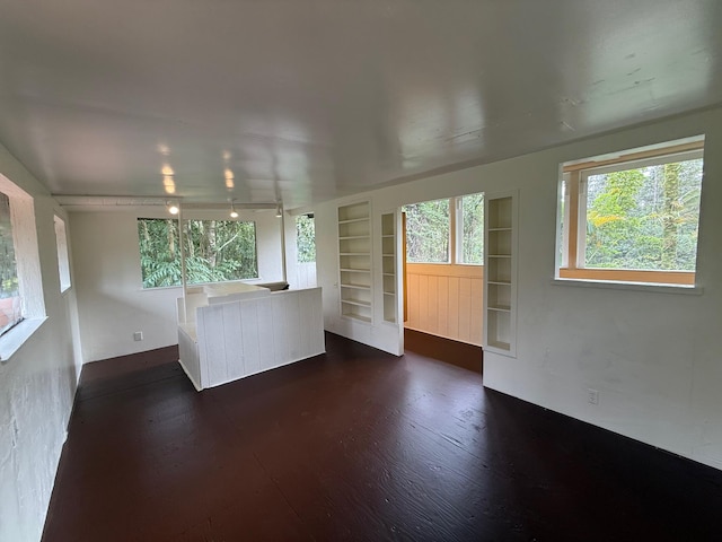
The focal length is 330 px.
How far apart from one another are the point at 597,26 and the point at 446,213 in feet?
14.4

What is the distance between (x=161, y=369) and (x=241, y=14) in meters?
4.66

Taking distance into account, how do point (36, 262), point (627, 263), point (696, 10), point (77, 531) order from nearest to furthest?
point (696, 10)
point (77, 531)
point (36, 262)
point (627, 263)

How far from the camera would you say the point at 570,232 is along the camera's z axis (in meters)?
4.09

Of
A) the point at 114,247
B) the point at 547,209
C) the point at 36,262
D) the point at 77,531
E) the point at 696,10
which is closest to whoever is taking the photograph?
the point at 696,10

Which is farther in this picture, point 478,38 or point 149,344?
point 149,344

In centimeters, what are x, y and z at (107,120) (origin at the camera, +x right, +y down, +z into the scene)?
(-136, -81, 178)

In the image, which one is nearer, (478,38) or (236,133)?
(478,38)

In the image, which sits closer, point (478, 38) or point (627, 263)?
point (478, 38)

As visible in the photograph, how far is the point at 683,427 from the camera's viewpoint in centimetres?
237

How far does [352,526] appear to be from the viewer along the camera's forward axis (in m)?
1.89

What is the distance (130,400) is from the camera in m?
3.58

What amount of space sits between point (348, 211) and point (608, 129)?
3761 millimetres

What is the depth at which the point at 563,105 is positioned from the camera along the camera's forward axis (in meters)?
1.89

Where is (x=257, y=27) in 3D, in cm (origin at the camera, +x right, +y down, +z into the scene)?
(-33, -78, 107)

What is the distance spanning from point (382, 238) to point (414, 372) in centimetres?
186

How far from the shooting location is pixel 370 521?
75.8 inches

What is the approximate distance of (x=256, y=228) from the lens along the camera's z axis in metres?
6.43

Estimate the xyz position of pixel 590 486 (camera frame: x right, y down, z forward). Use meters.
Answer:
(1.48, 1.39, 2.14)

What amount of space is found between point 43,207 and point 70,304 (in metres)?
1.87

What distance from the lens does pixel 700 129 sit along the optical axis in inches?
85.5

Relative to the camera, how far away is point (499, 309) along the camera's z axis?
3.48 metres

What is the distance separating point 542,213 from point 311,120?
2237 mm
